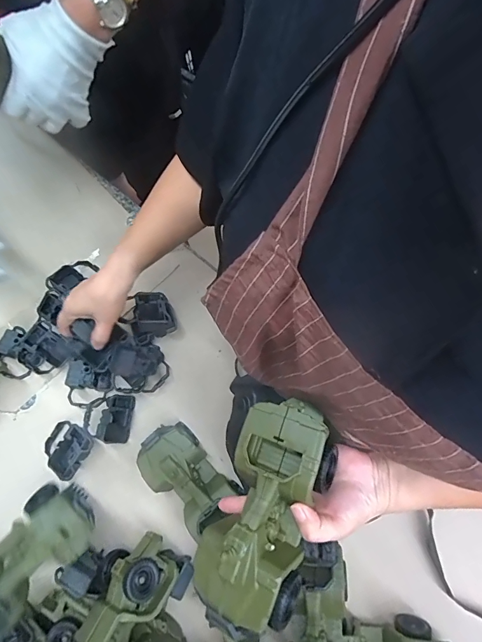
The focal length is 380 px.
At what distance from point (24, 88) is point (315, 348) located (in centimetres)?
44.3

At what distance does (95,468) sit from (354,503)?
40.2cm

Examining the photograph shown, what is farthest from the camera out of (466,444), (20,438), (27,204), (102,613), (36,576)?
(27,204)

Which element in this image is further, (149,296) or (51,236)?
(51,236)

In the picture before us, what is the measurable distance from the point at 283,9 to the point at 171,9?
1.535 feet

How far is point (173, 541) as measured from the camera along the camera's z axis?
554 millimetres

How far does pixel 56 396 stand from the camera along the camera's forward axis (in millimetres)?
592

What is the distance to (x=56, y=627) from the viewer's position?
0.47 meters

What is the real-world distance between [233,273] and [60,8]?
0.37 m

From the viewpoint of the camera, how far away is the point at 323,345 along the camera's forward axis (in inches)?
8.70

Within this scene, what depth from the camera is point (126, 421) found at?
573mm

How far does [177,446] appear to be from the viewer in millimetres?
517

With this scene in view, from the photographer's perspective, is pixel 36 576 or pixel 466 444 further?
pixel 36 576

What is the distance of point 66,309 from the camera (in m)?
0.48

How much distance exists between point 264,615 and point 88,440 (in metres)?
0.36

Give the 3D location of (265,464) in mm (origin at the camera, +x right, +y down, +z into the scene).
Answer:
(23, 136, 357)

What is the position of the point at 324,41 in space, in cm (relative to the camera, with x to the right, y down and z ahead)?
(3.7, -12.5, 16.8)

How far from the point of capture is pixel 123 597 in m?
0.45

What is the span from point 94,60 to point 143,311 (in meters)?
0.32

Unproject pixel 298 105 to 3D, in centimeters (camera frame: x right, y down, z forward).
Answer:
(2.8, -10.5, 18.4)

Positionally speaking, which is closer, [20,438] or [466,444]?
[466,444]

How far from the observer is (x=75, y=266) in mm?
620

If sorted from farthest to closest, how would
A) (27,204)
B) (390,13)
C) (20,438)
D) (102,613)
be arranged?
1. (27,204)
2. (20,438)
3. (102,613)
4. (390,13)
